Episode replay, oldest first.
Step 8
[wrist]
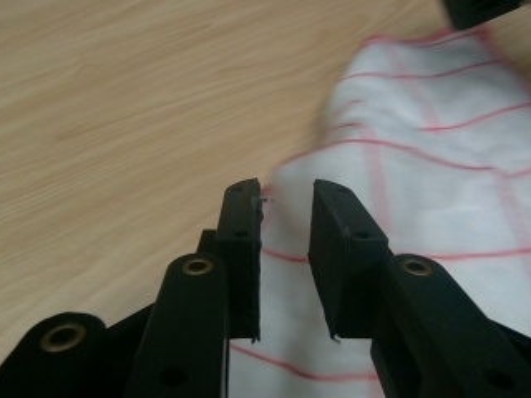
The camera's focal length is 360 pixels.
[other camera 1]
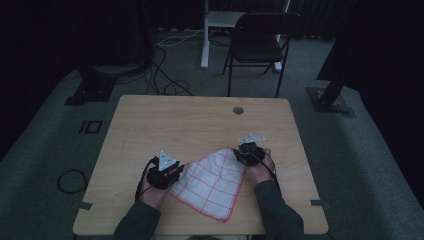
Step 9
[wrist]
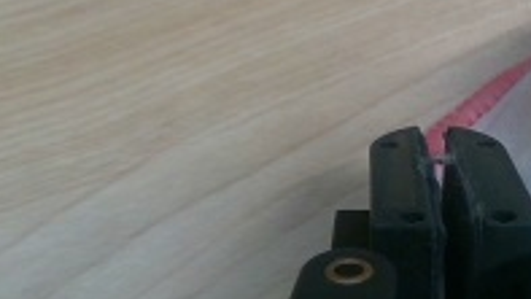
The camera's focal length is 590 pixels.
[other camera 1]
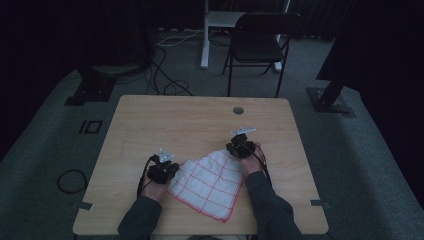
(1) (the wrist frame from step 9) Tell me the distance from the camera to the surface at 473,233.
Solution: around 7.3 centimetres
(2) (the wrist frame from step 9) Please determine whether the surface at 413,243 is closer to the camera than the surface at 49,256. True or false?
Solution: true
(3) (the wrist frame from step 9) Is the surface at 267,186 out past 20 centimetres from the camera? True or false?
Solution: false
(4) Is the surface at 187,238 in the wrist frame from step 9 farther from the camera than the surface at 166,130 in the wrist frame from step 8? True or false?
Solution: false
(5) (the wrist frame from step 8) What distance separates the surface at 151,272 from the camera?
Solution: around 17.0 centimetres
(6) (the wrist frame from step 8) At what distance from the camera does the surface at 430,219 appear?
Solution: around 19.2 centimetres
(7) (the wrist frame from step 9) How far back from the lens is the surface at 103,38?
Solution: around 14.4 centimetres
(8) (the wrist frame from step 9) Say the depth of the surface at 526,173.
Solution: around 10.4 centimetres
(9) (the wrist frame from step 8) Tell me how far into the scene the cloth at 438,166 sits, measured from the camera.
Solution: around 21.3 centimetres
